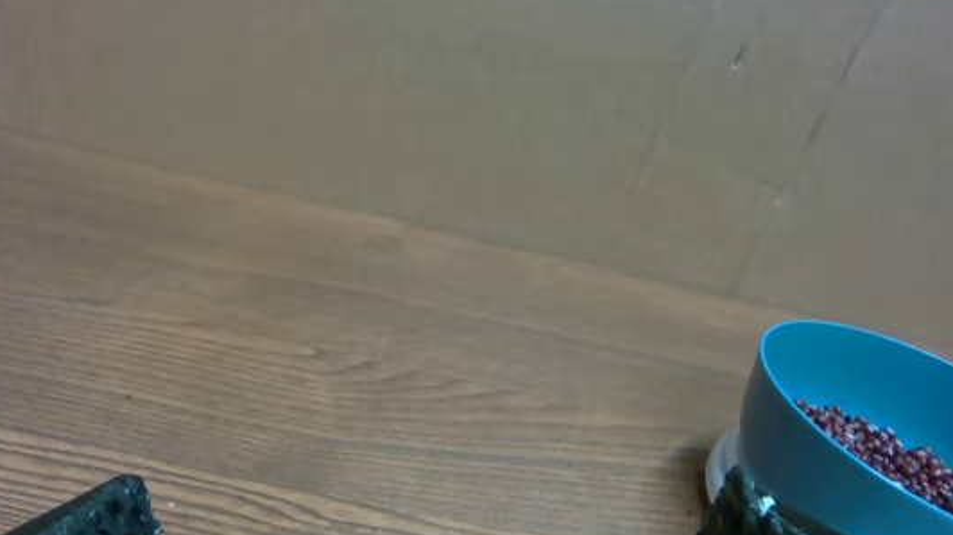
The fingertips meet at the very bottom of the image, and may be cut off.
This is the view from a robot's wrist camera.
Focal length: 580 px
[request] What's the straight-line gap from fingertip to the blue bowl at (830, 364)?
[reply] 36.9 centimetres.
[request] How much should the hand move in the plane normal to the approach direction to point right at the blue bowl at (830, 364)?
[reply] 24.8 centimetres right, 12.4 centimetres down.
